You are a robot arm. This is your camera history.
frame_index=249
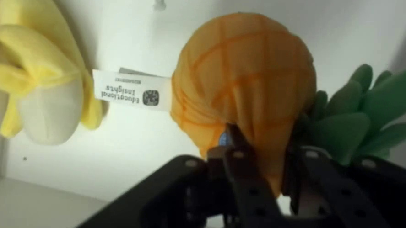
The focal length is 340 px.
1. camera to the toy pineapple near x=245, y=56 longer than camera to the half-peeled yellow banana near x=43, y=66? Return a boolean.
False
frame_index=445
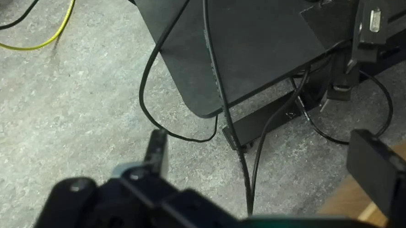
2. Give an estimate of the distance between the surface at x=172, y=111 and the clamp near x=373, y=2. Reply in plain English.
It comes to 90.0 cm.
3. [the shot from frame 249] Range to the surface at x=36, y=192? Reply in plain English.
Close to 33.4 cm.
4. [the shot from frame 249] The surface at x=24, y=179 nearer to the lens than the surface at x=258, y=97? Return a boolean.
False
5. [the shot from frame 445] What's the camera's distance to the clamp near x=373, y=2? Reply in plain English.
I'd say 24.6 cm.
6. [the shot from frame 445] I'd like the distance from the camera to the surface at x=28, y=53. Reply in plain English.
133.0 cm, roughly.
